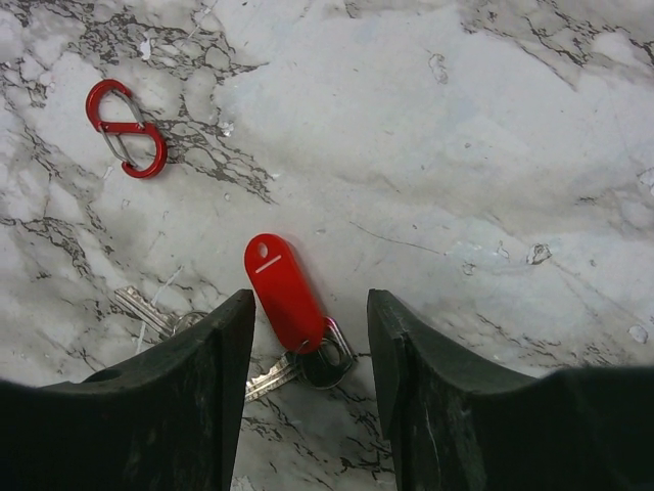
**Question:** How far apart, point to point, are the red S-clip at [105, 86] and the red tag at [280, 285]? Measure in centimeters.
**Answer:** 11.9cm

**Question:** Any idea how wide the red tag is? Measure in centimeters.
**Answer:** 2.0cm

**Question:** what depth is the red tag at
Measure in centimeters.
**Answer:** 15.3cm

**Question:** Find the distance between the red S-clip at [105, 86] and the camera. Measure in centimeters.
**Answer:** 17.6cm

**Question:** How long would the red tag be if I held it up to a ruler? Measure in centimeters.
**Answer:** 4.9cm

